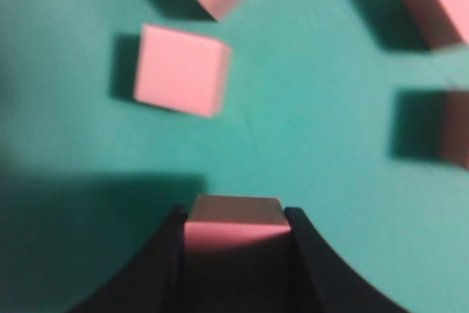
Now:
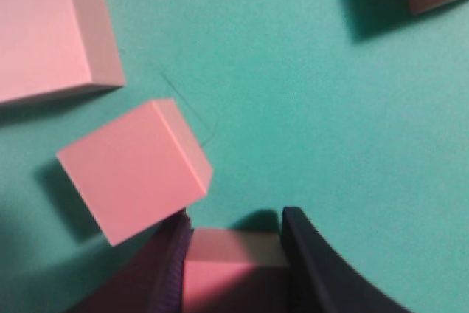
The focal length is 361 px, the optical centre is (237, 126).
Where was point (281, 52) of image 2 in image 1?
[334, 139]
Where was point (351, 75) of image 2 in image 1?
[375, 176]
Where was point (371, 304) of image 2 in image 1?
on the gripper
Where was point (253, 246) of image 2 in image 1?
moved
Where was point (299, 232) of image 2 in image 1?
on the gripper
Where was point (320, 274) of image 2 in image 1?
on the gripper
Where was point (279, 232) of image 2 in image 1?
on the gripper
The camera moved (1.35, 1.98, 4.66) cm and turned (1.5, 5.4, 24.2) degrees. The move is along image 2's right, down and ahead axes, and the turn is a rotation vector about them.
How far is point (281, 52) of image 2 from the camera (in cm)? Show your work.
In image 1: (334, 139)
Lens distortion: small
Corrected for the turn = (334, 139) rotated by (-1.5, -5.4, -24.2) degrees = (298, 115)
Parallax in y = 115 − 52 = 63 px
Pixels from centre = 115 − 126 = -11 px
Depth = (focal length × move down − pixels from centre × move ahead) ÷ parallax = (361 × 1.98 − (-11) × 4.66) ÷ 63 = (714.78 − (-51.26)) ÷ 63 = 766.04 ÷ 63 = 12.2 cm
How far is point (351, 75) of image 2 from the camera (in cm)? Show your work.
In image 1: (375, 176)
Lens distortion: small
Corrected for the turn = (375, 176) rotated by (-1.5, -5.4, -24.2) degrees = (348, 131)
Parallax in y = 131 − 75 = 56 px
Pixels from centre = 131 − 126 = 5 px
Depth = (focal length × move down − pixels from centre × move ahead) ÷ parallax = (361 × 1.98 − 5 × 4.66) ÷ 56 = (714.78 − 23.3) ÷ 56 = 691.48 ÷ 56 = 12.3 cm
